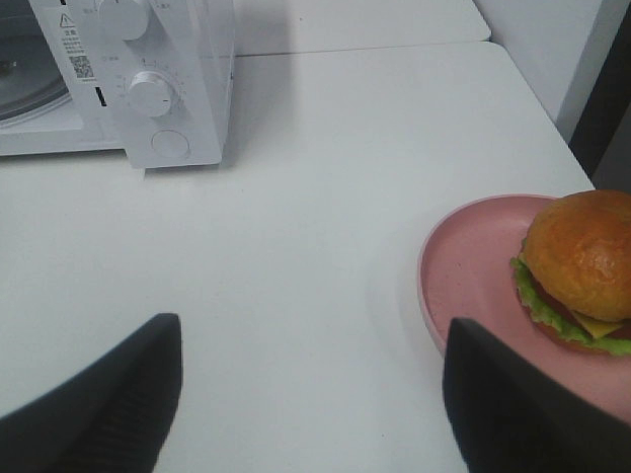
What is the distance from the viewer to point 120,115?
460 millimetres

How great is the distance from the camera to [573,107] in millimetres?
543

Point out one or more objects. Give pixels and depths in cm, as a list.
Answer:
- burger (581,271): 33.8 cm
- white microwave (175,86): 44.4 cm
- white table (316,228): 46.6 cm
- round pink plate (468,269): 42.5 cm

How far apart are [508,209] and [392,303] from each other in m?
0.143

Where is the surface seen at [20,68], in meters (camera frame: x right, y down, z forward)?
(-0.338, -0.193, 0.583)

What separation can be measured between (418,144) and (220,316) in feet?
0.902

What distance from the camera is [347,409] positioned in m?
0.358

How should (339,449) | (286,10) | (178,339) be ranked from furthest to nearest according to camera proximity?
(286,10)
(339,449)
(178,339)

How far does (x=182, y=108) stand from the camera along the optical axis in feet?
1.520

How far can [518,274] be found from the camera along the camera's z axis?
1.323 feet

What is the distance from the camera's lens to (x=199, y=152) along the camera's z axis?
505 mm

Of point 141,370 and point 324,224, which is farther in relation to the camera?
point 324,224

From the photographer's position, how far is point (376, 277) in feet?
1.404

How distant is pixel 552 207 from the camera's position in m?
0.377

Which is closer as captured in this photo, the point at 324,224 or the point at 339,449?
the point at 339,449

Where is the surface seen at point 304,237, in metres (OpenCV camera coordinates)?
(-0.010, 0.001, 0.460)

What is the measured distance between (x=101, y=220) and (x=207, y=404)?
0.727 feet

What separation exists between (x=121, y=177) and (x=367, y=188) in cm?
25.3
